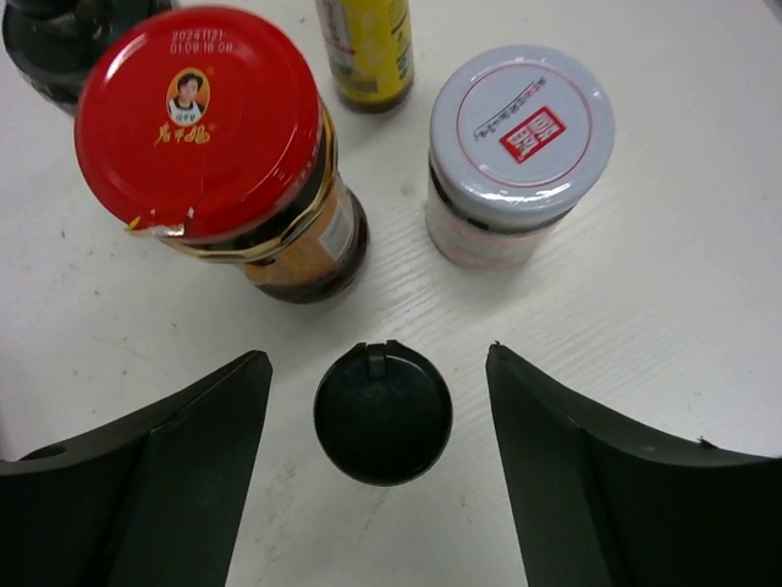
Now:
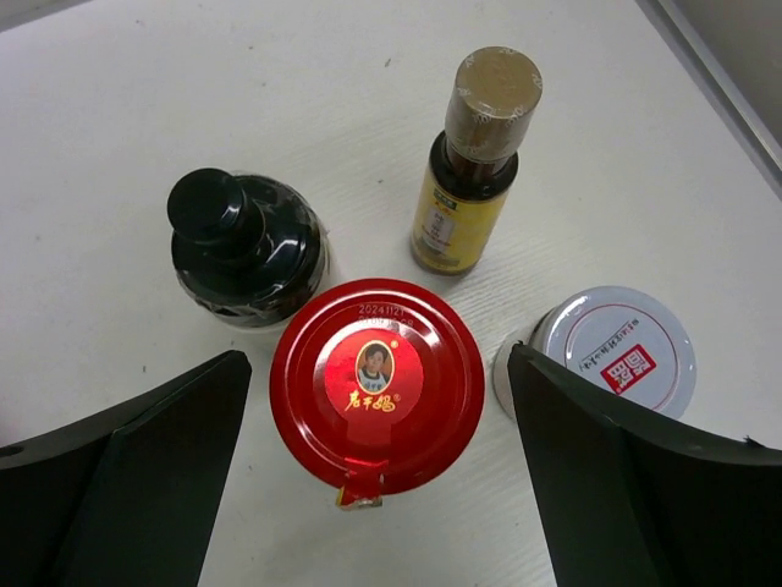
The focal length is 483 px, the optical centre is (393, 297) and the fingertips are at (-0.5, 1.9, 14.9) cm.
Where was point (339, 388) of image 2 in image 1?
[147, 123]
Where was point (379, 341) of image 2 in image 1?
[193, 68]
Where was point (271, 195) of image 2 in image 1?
out of view
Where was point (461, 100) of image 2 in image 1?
out of view
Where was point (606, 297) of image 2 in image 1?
[505, 58]
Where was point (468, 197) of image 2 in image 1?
out of view
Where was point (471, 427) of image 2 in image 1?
[305, 157]
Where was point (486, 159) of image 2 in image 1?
out of view
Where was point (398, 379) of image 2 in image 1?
[214, 107]
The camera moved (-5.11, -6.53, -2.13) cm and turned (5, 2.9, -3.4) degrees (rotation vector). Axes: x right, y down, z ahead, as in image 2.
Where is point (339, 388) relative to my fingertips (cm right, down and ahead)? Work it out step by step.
Match in image 1: (147, 123)
Lens distortion: small
With the camera's turn undone = (147, 123) rotated by (-5, -2.9, 3.4) degrees = (133, 151)
Shift in y = 151 - 388 = -237 px
Pixels from centre = 151 - 297 = -146 px
Depth = (focal length · move down - pixels from centre · move ahead) / shift = (483 · (-6.53) - (-146) · (-2.13)) / (-237) = (-3153.99 - 310.98) / (-237) = -3464.97 / (-237) = 14.6 cm
Right of the camera = (x - centre x) · depth / focal length = (339 - 393) · 14.6 / 483 = -1.6 cm
Down from the camera = (y - centre y) · depth / focal length = (388 - 297) · 14.6 / 483 = 2.8 cm
From the fingertips = (right, down, depth) - fingertips = (-1.6, 2.8, 14.6) - (-0.5, 1.9, 14.9) = (-1.1, 0.9, -0.3) cm
Between the fingers? yes
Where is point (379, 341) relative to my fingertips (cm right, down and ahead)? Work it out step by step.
Match in image 1: (193, 68)
Lens distortion: small
With the camera's turn undone = (193, 68) rotated by (-5, -2.9, 3.4) degrees = (185, 102)
Shift in y = 102 - 341 = -239 px
Pixels from centre = 102 - 297 = -195 px
Depth = (focal length · move down - pixels from centre · move ahead) / shift = (483 · (-6.53) - (-195) · (-2.13)) / (-239) = (-3153.99 - 415.35) / (-239) = -3569.34 / (-239) = 14.9 cm
Right of the camera = (x - centre x) · depth / focal length = (379 - 393) · 14.9 / 483 = -0.4 cm
Down from the camera = (y - centre y) · depth / focal length = (341 - 297) · 14.9 / 483 = 1.4 cm
From the fingertips = (right, down, depth) - fingertips = (-0.4, 1.4, 14.9) - (-0.5, 1.9, 14.9) = (0.1, -0.5, 0.0) cm
Between the fingers? yes
